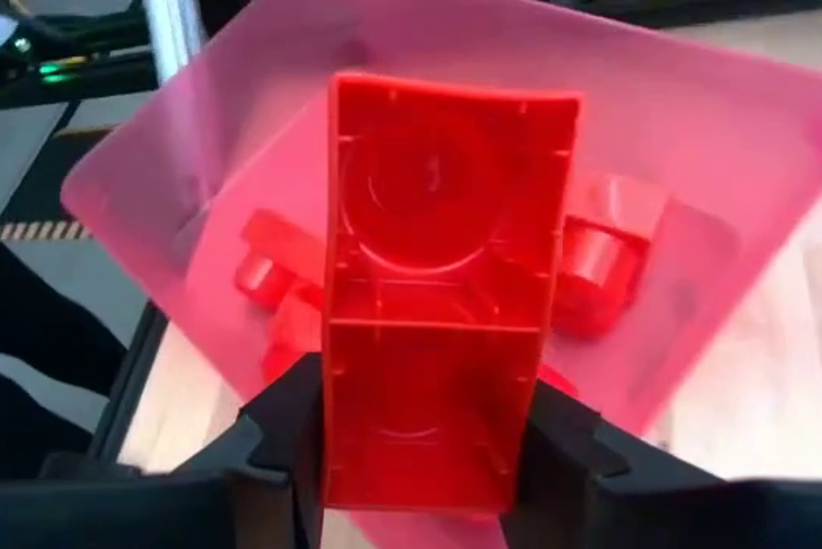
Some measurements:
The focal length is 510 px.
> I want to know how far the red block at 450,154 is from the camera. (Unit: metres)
0.068 m
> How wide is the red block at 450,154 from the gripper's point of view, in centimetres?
3.1 cm
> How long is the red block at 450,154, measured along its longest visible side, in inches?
2.5 in
